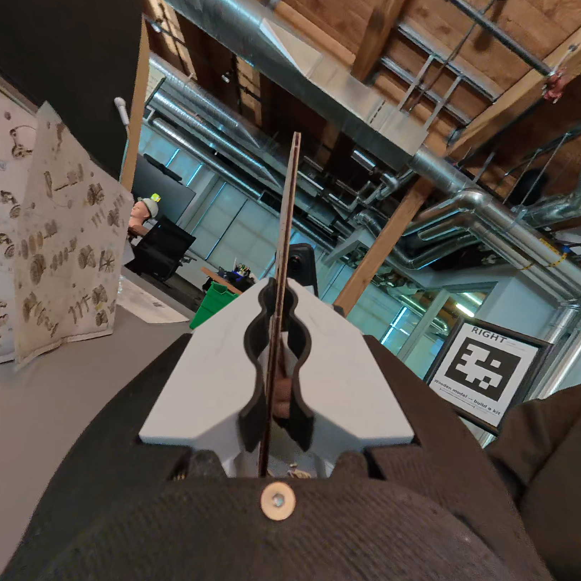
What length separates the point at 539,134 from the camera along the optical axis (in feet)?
8.980

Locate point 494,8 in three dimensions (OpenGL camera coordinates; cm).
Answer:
(142.8, 198.1, -218.9)

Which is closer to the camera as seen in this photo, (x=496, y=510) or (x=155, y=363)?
(x=496, y=510)

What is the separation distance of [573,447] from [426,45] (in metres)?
3.307

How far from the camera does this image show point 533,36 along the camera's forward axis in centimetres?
219.7

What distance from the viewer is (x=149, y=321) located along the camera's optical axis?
44.9 cm

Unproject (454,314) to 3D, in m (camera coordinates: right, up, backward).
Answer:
(2.679, -0.424, -4.796)

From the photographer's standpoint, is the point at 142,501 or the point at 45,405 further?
the point at 45,405

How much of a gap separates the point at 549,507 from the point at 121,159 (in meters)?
0.592

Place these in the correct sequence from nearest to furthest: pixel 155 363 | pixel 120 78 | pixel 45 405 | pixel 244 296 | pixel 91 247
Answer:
pixel 155 363, pixel 244 296, pixel 45 405, pixel 91 247, pixel 120 78

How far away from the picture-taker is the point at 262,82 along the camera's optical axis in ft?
13.009

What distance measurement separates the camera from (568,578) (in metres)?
0.240

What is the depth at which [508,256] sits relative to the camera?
2.766 m

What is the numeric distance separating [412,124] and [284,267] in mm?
3093

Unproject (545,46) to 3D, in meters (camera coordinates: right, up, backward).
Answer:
(1.802, 1.727, -2.203)

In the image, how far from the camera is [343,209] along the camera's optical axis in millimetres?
4983

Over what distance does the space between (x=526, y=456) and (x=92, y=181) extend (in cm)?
56.8

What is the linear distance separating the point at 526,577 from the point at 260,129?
5.704 metres

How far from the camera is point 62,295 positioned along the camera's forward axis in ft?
0.769

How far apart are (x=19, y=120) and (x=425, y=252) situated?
4.352 m

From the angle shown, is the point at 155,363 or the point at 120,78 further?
the point at 120,78

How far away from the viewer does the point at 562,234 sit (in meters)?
2.727

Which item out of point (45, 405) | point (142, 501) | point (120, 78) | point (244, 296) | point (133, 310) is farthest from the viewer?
point (133, 310)
